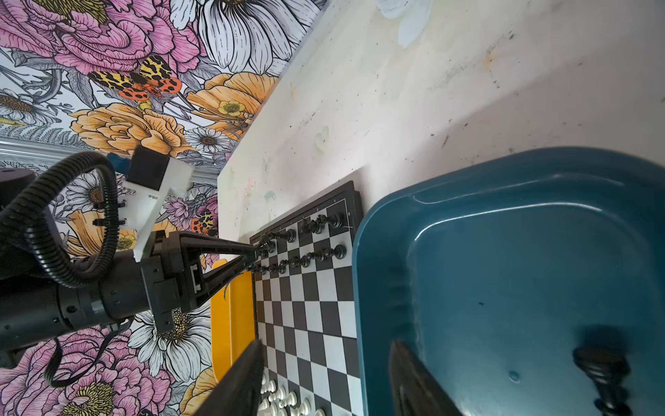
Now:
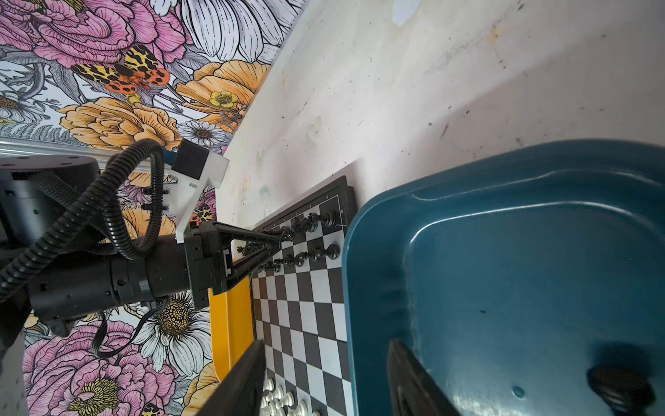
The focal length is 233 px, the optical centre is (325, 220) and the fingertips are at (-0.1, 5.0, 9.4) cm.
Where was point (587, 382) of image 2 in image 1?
[573, 361]
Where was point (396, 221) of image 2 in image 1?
[401, 222]
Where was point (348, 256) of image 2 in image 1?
[358, 254]
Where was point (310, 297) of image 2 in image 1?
[315, 296]
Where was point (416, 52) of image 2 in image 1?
[419, 71]
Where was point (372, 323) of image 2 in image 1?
[378, 319]
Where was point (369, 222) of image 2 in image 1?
[376, 222]
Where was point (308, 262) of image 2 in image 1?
[314, 263]
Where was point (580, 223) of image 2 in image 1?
[565, 222]
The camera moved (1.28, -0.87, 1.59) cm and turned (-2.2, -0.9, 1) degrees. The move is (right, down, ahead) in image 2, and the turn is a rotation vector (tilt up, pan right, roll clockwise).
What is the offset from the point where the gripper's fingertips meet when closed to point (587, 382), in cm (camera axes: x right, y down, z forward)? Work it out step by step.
In image 1: (573, 361)
Lens distortion: small
Corrected for the turn = (573, 361) rotated by (2.2, 0.9, -1) degrees = (578, 347)
Parallax in y = 347 - 382 = -35 px
Pixels from centre = 347 - 220 = 127 px
Depth = (focal length × move down - pixels from centre × move ahead) / parallax = (233 × (-0.87) - 127 × 1.59) / (-35) = (-202.71 - 201.93) / (-35) = -404.64 / (-35) = 11.6 cm
Right of the camera ≈ 13.1 cm
Down from the camera ≈ 7.5 cm
From the fingertips = (right, down, depth) - fingertips = (13.1, 7.5, 11.6) - (-0.1, 5.0, 9.4) = (13.2, 2.5, 2.2) cm
Would the fingertips close on that exact spot? no
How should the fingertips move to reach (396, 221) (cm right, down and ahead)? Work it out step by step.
In image 1: (401, 222)
Lens distortion: small
Corrected for the turn = (401, 222) rotated by (2.2, 0.9, -1) degrees = (405, 212)
Parallax in x = 405 - 396 = 9 px, too small to triangulate
Estimated depth ≈ 17.7 cm
Right of the camera = (x - centre x) × depth / focal length = (396 - 325) × 17.7 / 233 = 5.4 cm
Down from the camera = (y - centre y) × depth / focal length = (221 - 220) × 17.7 / 233 = 0.1 cm
From the fingertips = (right, down, depth) - fingertips = (5.4, 0.1, 17.7) - (-0.1, 5.0, 9.4) = (5.5, -4.9, 8.3) cm
Would the fingertips close on that exact spot? no
